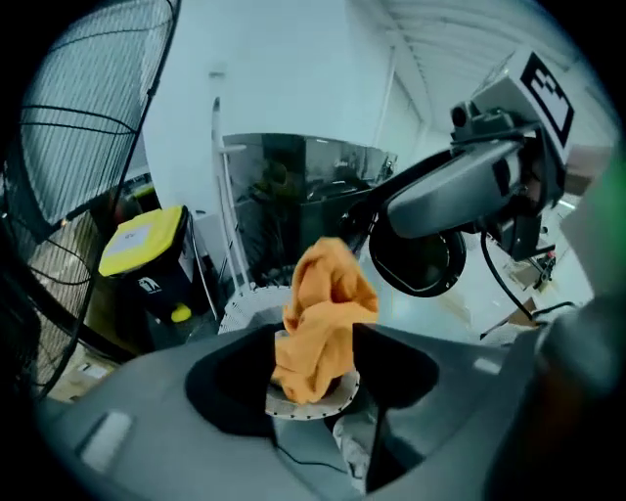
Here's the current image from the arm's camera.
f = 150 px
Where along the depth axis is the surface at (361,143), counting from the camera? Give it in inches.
56.3in

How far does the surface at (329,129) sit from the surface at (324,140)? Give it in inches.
45.9in

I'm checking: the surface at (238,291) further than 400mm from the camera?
yes

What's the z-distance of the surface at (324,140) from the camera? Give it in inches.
9.7in

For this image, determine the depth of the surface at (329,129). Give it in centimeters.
103.8cm

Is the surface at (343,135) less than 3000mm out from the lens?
yes

